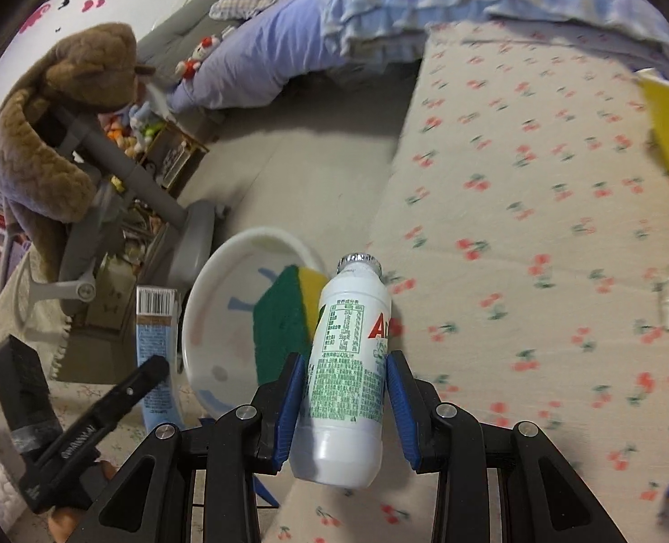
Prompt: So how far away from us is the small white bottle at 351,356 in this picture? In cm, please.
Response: It's about 10.6cm away.

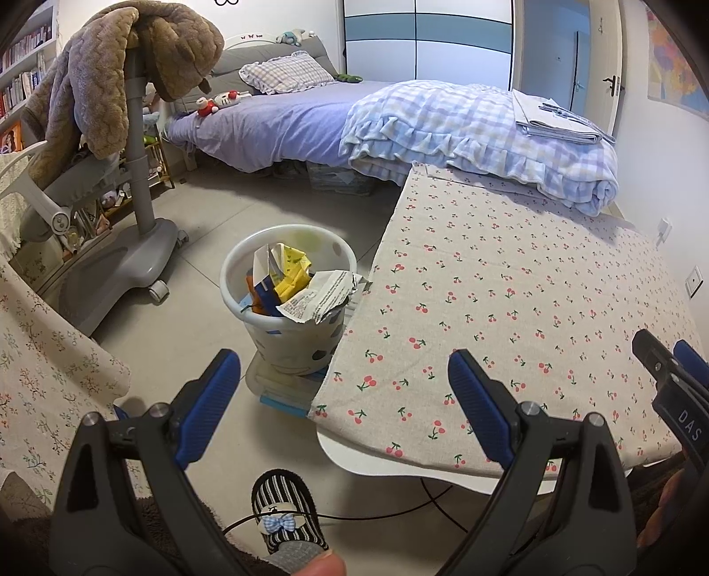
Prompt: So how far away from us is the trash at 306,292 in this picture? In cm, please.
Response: It's about 32.0cm away.

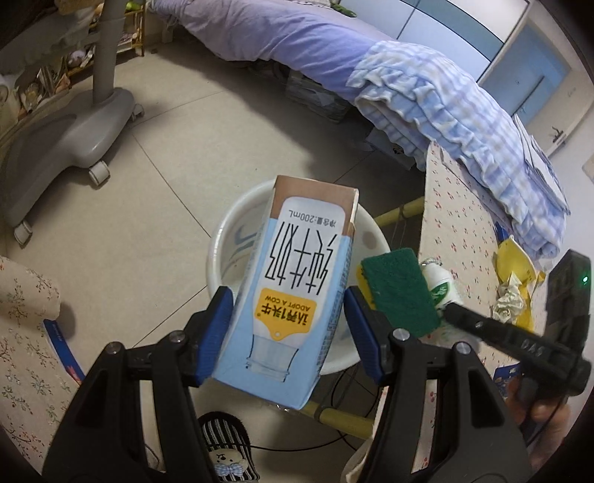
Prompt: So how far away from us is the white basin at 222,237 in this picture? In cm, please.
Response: It's about 17.6cm away.

